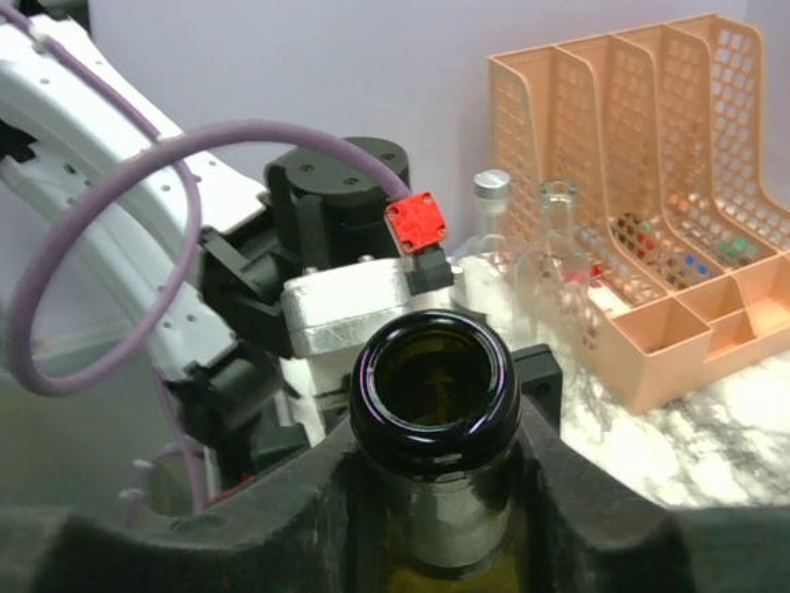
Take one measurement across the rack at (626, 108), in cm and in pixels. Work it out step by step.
Real span ≈ 41.5 cm
Edge pixels: (596, 38), (729, 373)
Apparent span = √((729 − 596)² + (373 − 38)²) = 360 px
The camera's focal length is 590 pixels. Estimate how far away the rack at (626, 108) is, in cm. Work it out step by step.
Distance = focal length × real span ÷ apparent span = 590 × 41.5 ÷ 360 = 68.0 cm
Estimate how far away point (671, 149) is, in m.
0.773
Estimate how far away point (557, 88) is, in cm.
69.0
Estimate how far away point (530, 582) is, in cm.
10.4
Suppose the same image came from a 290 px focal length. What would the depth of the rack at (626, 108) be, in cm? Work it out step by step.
Distance = focal length × real span ÷ apparent span = 290 × 41.5 ÷ 360 = 33.4 cm
